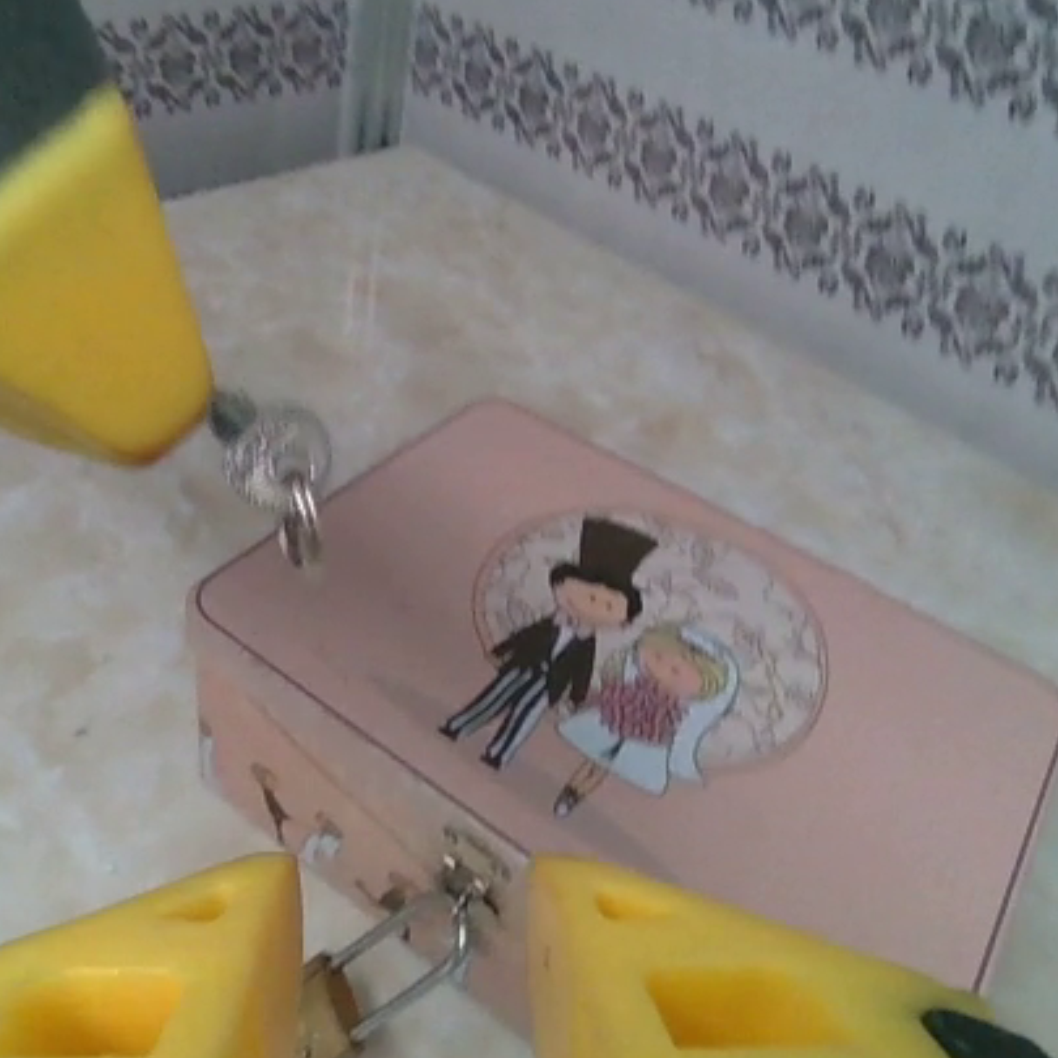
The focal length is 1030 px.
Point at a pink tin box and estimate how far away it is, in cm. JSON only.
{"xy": [547, 651], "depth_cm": 32.4}
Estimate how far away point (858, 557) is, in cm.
51.4
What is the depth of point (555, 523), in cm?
37.3
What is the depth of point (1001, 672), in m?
0.341
